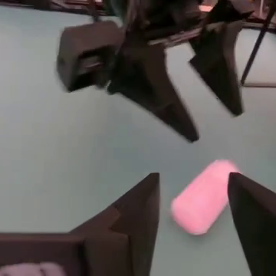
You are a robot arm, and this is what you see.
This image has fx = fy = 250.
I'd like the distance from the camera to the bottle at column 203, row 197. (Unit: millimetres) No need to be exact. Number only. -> 186
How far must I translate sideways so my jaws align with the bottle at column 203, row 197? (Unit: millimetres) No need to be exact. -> right 15
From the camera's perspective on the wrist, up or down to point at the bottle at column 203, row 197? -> down
